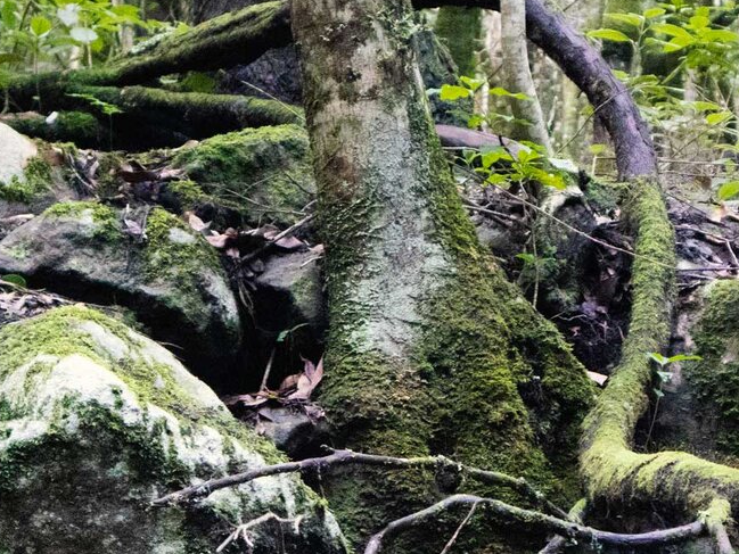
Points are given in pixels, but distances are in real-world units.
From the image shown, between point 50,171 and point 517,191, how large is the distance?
2.05 metres

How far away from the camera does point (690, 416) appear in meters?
4.00

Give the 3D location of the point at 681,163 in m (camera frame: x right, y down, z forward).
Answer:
(1.85, -0.68, 6.42)

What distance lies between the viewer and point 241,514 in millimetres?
2870

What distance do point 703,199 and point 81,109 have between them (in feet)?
11.5

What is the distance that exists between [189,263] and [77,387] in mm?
1284

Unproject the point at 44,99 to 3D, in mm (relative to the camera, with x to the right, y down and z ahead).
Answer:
(-1771, -972, 6011)

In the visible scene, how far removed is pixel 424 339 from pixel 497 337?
279 millimetres

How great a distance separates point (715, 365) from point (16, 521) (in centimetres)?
255

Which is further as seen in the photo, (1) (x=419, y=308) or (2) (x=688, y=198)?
(2) (x=688, y=198)

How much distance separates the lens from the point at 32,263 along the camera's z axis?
4.01m

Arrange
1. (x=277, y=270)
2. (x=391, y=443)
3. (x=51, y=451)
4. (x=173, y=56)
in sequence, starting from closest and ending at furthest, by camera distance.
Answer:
(x=51, y=451), (x=391, y=443), (x=277, y=270), (x=173, y=56)

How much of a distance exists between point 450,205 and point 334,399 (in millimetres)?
825

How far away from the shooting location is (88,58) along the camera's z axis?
270 inches

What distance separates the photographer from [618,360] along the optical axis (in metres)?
4.32

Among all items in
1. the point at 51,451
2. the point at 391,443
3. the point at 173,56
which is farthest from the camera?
the point at 173,56

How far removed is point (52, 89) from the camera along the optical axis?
595cm

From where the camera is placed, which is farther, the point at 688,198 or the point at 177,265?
the point at 688,198

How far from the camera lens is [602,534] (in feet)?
8.66

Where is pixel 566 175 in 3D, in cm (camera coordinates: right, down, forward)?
(75, -39, 415)

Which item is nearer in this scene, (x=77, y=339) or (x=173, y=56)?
(x=77, y=339)

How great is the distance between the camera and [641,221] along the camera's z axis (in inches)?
179

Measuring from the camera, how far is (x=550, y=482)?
3.63 meters
